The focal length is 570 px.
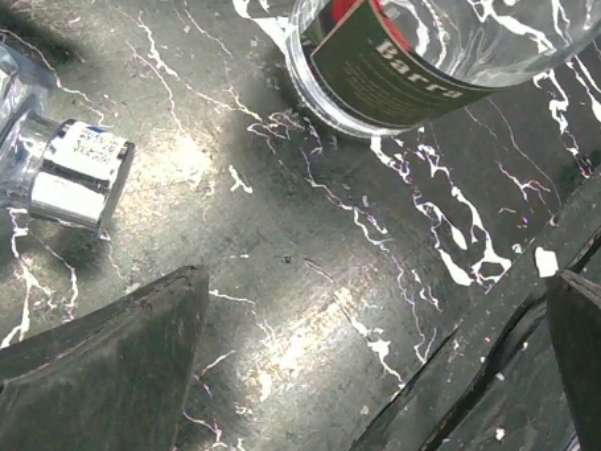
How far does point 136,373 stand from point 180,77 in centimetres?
19.5

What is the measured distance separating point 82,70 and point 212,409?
0.522 feet

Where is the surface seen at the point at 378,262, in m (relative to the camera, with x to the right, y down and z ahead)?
(0.042, 0.019, 0.298)

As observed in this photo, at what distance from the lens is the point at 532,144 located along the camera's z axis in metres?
0.353

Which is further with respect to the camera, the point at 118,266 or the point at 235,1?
the point at 235,1

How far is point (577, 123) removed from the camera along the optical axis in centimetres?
37.0

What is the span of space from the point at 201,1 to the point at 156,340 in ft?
0.714

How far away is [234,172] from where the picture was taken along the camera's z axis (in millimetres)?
281

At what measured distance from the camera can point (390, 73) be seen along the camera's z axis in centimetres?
21.8

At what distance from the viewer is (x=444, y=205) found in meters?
0.319

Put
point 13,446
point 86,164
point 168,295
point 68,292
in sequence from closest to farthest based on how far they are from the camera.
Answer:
point 13,446 < point 168,295 < point 86,164 < point 68,292

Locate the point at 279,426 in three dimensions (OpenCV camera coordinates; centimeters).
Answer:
(-0.8, 9.1, 26.4)

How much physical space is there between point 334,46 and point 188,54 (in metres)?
0.087

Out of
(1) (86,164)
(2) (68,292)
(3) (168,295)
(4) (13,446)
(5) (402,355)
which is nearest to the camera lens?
(4) (13,446)

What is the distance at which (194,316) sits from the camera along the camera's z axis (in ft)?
0.483

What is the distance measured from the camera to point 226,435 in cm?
25.6

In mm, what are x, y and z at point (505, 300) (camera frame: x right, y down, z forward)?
(122, 45, 326)

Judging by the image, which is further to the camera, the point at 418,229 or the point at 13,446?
the point at 418,229

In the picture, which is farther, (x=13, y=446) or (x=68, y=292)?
(x=68, y=292)

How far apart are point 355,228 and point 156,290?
17.8 cm

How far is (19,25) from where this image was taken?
0.261 meters

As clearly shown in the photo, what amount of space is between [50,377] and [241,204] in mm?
194

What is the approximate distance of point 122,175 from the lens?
0.202 m
